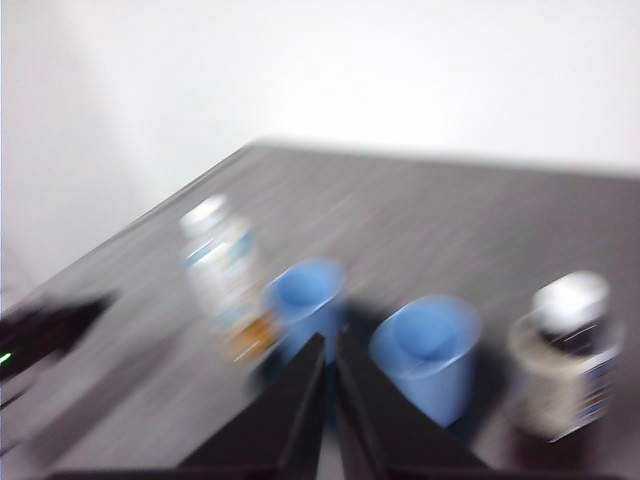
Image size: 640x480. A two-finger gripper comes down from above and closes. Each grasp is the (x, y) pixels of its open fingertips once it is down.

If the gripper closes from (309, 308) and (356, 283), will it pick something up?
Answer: Yes

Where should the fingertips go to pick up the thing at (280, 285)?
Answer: [[270, 318], [343, 292]]

